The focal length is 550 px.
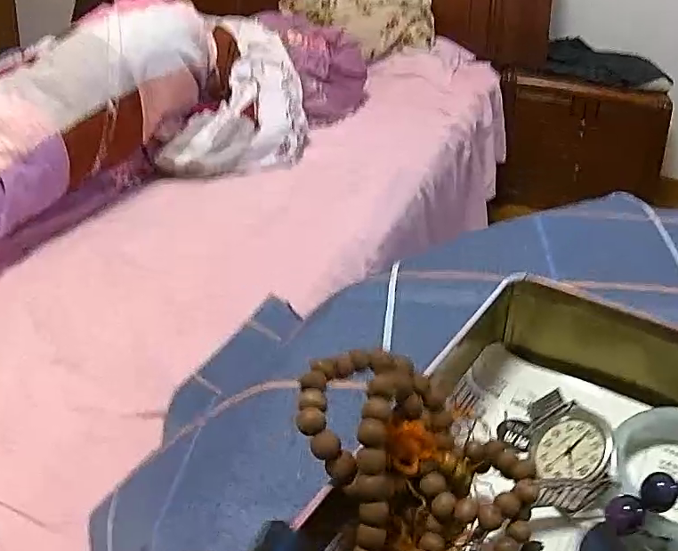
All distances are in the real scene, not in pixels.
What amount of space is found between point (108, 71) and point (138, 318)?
1.459ft

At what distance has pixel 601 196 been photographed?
1575 mm

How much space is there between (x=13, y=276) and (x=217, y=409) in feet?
1.97

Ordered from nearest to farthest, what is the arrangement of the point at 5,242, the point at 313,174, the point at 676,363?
the point at 676,363
the point at 5,242
the point at 313,174

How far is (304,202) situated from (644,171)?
1.22 meters

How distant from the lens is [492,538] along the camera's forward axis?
136 millimetres

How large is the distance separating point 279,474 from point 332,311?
10.3 centimetres

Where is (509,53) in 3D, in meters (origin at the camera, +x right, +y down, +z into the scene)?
(0.501, -0.729, 1.597)

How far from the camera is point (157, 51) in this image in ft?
2.71

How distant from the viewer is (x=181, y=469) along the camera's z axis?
0.22 m

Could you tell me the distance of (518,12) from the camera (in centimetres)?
153.6

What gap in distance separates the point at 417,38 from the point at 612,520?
5.159 ft

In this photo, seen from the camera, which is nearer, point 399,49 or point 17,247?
point 17,247

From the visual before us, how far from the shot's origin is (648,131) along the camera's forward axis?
1.42m

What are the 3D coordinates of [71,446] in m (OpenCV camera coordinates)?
(-0.228, 0.127, 0.404)

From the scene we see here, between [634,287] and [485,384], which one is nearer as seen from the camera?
[485,384]

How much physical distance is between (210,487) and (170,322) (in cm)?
36.9

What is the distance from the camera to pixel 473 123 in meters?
1.23

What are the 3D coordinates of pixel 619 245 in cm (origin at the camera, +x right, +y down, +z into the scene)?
(17.4, -2.5, 31.5)

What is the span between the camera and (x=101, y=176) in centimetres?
82.8

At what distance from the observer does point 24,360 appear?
1.684 feet

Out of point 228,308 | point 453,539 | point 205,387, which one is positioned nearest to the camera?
point 453,539

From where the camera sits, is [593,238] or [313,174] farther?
[313,174]
